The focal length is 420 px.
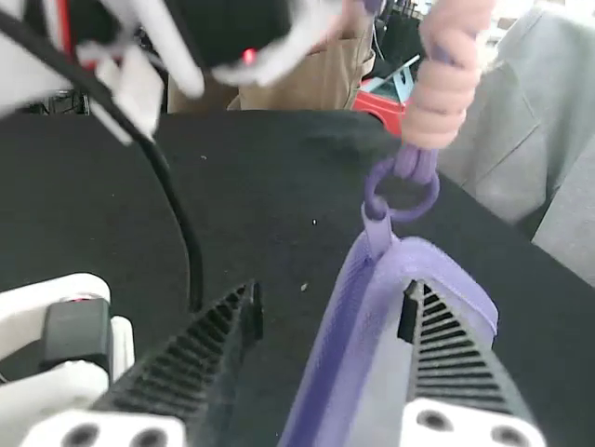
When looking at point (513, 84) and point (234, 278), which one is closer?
point (234, 278)

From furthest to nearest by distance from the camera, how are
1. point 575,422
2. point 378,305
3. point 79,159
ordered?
1. point 79,159
2. point 575,422
3. point 378,305

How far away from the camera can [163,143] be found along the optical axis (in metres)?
0.573

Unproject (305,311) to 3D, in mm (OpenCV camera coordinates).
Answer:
(12, 84, 375)

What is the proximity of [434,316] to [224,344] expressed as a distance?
5.5cm

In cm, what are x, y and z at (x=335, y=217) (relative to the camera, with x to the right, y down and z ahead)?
(5.1, 0.0, 50.0)

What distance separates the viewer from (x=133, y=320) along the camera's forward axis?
34.0 centimetres

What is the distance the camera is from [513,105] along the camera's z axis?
2.107ft

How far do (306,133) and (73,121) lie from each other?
13.24 inches

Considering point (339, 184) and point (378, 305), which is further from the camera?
point (339, 184)

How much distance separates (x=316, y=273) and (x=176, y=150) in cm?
27.4

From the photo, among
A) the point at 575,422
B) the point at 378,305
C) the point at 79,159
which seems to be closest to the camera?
the point at 378,305

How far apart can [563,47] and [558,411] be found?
1.581 ft

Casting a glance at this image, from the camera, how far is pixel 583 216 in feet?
1.900

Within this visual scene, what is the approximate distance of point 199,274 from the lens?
1.286 feet

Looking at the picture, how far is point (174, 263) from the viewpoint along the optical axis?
398 mm

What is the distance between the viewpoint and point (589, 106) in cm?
55.2

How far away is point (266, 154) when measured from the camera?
59.7 cm

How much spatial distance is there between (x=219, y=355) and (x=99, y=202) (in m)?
0.404

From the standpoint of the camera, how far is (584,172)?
1.858ft

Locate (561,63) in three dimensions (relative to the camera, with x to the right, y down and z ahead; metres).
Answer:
(0.372, -0.213, 0.579)

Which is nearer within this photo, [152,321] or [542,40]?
[152,321]
